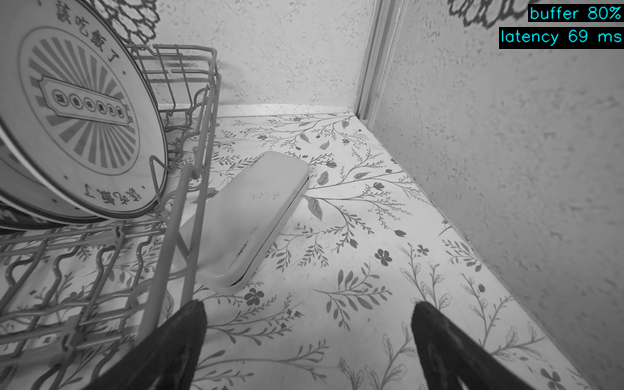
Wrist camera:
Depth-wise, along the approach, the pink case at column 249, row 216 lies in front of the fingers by 10.6 centimeters.
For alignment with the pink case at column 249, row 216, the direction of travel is left.
